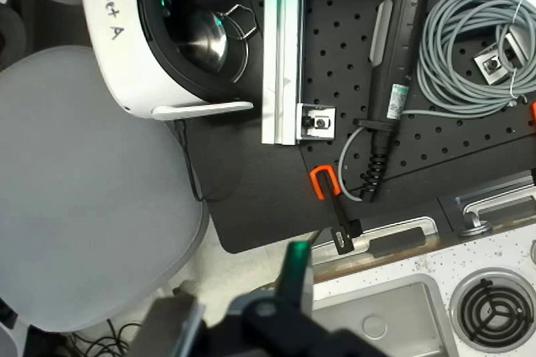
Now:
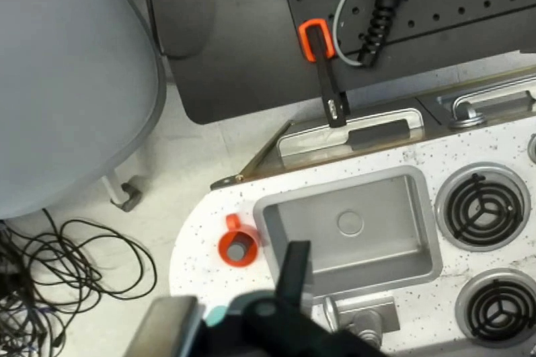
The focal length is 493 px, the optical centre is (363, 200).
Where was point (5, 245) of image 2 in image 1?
[69, 349]
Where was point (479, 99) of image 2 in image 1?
[488, 205]
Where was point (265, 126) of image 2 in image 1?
hidden
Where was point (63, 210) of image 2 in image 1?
[122, 316]
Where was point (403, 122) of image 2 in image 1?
[419, 229]
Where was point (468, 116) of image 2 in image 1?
[473, 225]
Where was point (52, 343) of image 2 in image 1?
out of view
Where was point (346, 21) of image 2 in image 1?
[349, 165]
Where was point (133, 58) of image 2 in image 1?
[182, 189]
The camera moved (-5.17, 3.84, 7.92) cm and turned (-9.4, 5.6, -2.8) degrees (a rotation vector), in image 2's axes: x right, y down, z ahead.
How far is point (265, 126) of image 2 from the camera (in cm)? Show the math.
In image 1: hidden, so can't triangulate
Depth ≈ 122.6 cm
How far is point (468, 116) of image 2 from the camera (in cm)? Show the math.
In image 1: (473, 225)
Lens distortion: small
With the camera's turn undone = (473, 225) rotated by (9.4, -5.6, 2.8) degrees = (424, 148)
Shift in x = 424 - 468 = -44 px
Pixels from centre = 424 - 363 = 61 px
Depth = (focal length × move right - pixels from centre × move ahead) / shift = (493 × (-5.17) - 61 × 7.92) / (-44) = (-2548.81 - 483.12) / (-44) = -3031.93 / (-44) = 68.9 cm
